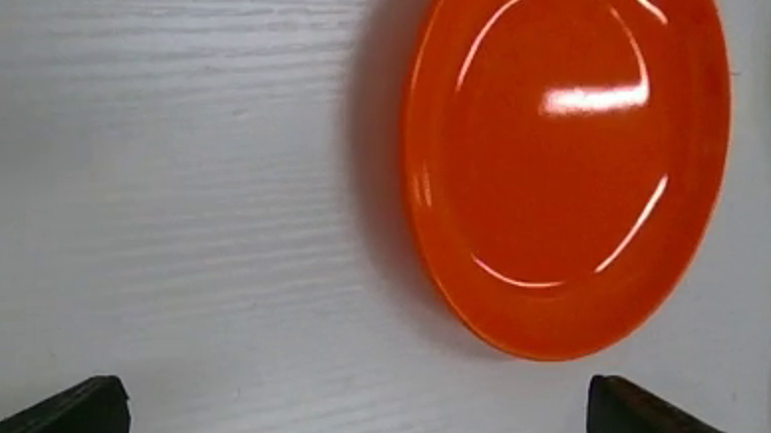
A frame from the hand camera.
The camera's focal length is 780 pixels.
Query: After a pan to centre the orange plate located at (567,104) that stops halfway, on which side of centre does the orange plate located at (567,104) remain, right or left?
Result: Right.
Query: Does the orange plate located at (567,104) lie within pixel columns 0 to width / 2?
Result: No.
